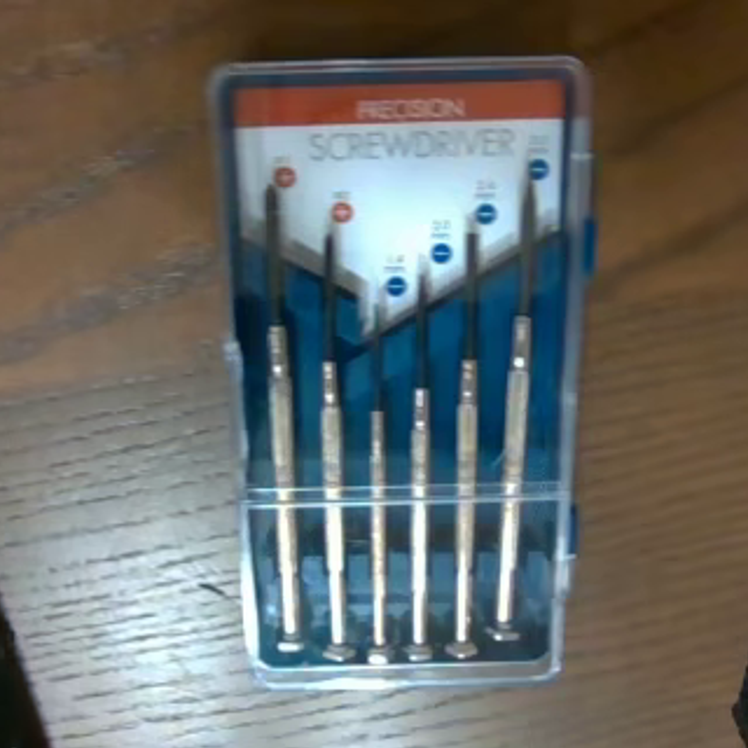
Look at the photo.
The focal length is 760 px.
Q1. Judging by the image, how wide do you think the screwdriver-set case is? Answer in a sentence.
A1. My estimate is 7.0 centimeters.

Q2. In this picture, how far from the camera is the screwdriver-set case? Tell me briefly.
A2. Looks like 15.1 centimeters.

Q3. Can you estimate how long the screwdriver-set case is? Answer in a sentence.
A3. It measures roughly 13.3 centimeters.

